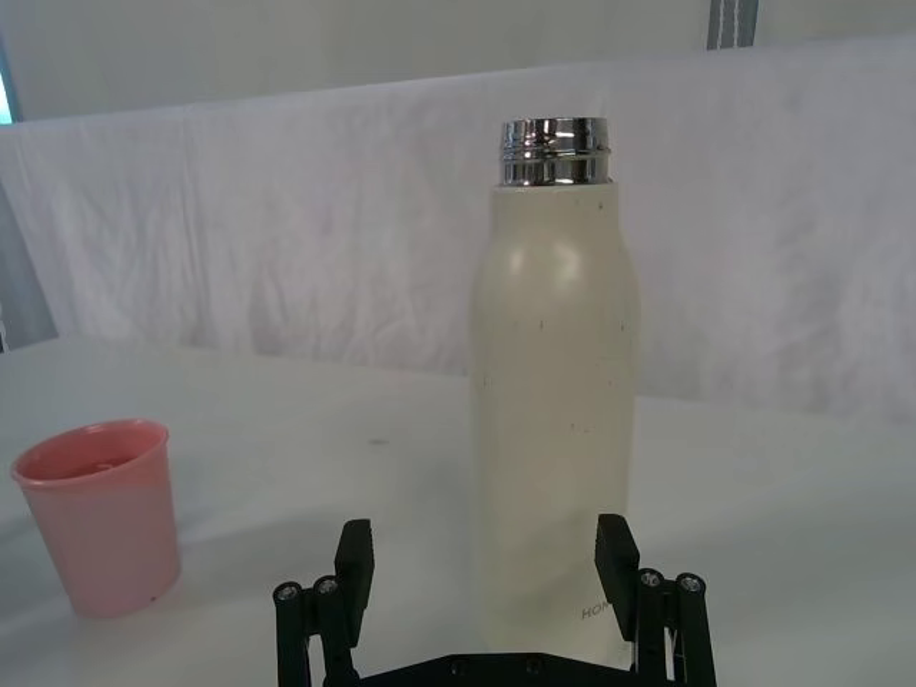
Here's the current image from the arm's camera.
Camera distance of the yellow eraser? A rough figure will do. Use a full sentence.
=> I can't find the yellow eraser in this picture.
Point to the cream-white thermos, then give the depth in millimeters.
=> (554, 401), 207 mm
